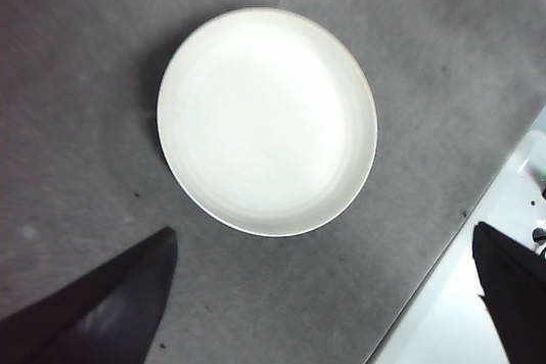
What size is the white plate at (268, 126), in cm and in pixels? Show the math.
Actual span ≈ 20.5 cm
Opposite edges: (267, 8), (267, 235)
Span in pixels = 235 - 8 = 227 px
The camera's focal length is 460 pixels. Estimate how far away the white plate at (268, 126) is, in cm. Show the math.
Distance = focal length * actual span / span in pixels = 460 * 20.5 / 227 = 41.5 cm
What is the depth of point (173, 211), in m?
0.39
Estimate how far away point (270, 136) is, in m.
0.43
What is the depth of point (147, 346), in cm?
10.8
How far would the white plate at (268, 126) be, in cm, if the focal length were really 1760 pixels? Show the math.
Distance = focal length * actual span / span in pixels = 1760 * 20.5 / 227 = 158.9 cm
